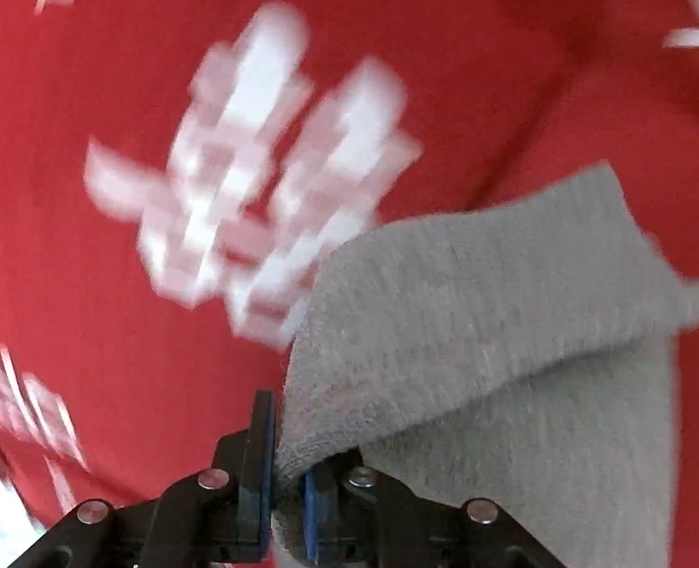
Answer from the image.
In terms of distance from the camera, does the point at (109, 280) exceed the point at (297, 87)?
Yes

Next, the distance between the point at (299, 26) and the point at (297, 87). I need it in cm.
About 4cm

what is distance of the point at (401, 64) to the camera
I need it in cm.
About 20cm

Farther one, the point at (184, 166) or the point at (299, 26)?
The point at (184, 166)

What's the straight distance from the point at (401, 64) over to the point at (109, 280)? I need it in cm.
About 27cm

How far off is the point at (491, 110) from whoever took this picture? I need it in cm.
About 21cm

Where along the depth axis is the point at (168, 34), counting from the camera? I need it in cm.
About 18cm

